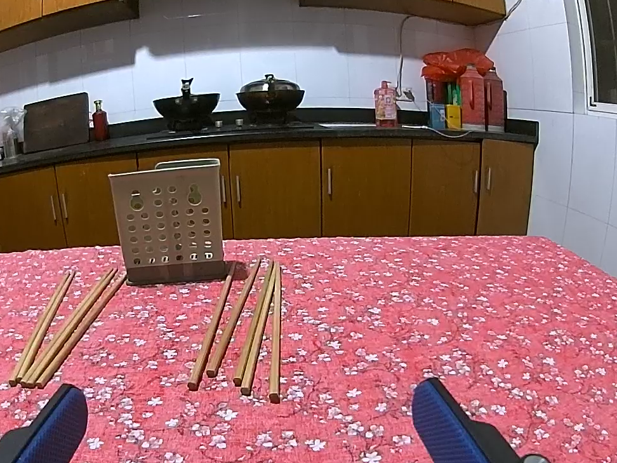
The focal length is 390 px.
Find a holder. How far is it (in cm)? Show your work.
Pixel: (167, 219)
Endpoints: (117, 226), (221, 218)
Apparent size = √((221 - 117)² + (226 - 218)²) = 104 px
Actual size ≈ 12.7 cm
Distance = focal length · actual size / apparent size = 390 · 12.7 / 104 = 47.6 cm
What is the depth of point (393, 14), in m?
1.77
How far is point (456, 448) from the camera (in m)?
0.08
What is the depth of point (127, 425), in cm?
25.0
